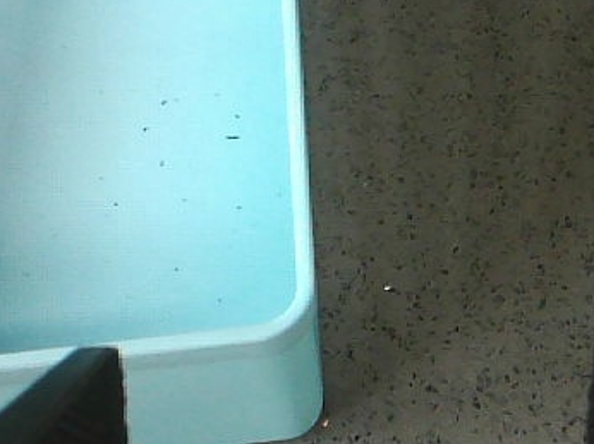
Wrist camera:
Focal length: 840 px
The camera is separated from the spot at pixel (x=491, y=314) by 12.2 in.
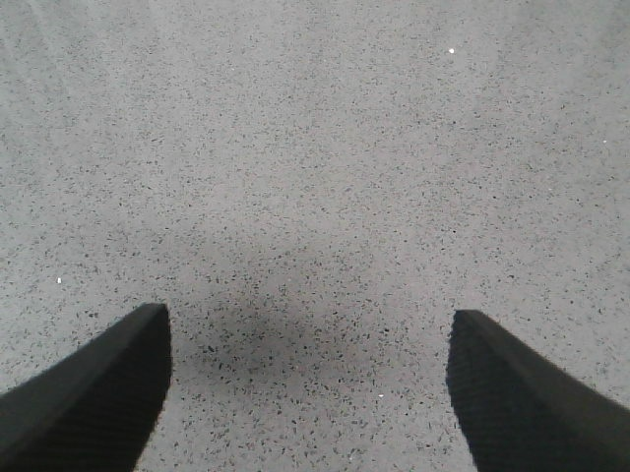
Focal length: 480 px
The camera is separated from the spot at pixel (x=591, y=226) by 15.3 in.
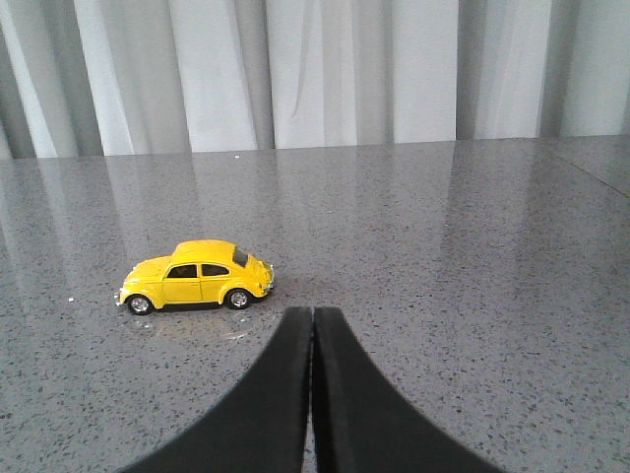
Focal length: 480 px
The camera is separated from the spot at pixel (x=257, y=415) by 2.7 in.
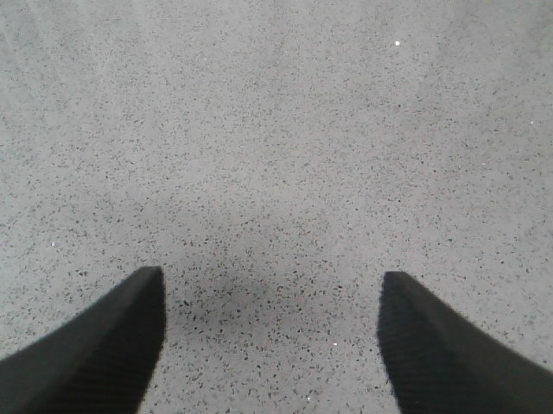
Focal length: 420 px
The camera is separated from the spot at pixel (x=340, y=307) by 12.7 in.
